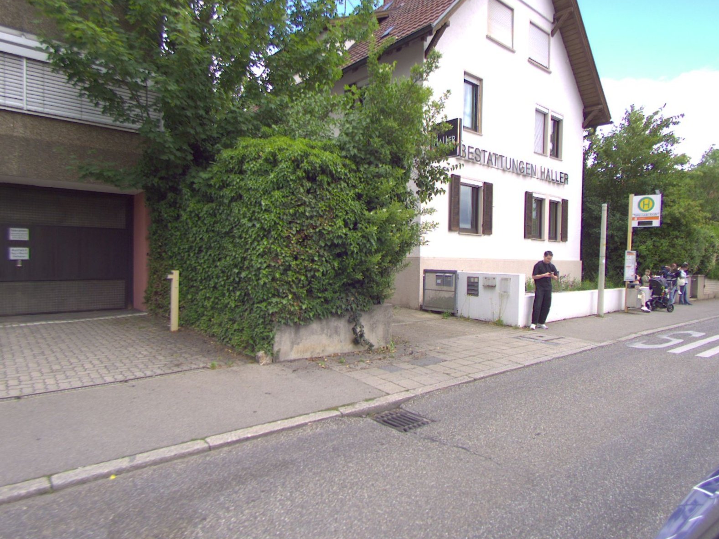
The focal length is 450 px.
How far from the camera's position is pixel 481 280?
36.7 feet

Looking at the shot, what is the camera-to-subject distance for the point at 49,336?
23.2ft

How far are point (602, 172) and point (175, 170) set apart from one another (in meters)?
17.4

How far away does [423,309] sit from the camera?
12463 mm

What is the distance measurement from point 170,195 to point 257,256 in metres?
4.08

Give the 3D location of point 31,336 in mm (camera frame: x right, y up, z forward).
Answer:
(-5267, -1039, 7097)

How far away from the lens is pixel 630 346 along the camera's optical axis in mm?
8740

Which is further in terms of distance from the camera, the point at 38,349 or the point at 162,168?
the point at 162,168

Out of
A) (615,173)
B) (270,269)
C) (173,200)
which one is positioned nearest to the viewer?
(270,269)

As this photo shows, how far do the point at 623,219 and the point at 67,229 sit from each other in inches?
777

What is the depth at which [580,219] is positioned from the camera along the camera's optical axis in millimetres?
18904

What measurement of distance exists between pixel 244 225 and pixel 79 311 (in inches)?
231

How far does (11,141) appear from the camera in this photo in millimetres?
8218

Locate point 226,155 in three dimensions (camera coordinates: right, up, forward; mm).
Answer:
(-2170, 1790, 7260)

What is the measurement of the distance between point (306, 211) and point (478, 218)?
31.2 ft

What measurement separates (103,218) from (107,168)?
105 inches

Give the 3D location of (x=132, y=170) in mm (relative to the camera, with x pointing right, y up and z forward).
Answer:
(-4530, 1901, 8844)

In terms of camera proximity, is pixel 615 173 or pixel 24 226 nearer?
pixel 24 226

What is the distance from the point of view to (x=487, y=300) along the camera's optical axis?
11080mm

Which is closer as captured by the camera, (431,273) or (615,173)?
(431,273)

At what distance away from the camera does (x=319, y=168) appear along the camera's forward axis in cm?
632

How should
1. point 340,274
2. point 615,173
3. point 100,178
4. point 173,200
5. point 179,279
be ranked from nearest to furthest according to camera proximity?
1. point 340,274
2. point 179,279
3. point 100,178
4. point 173,200
5. point 615,173

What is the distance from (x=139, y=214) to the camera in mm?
10573
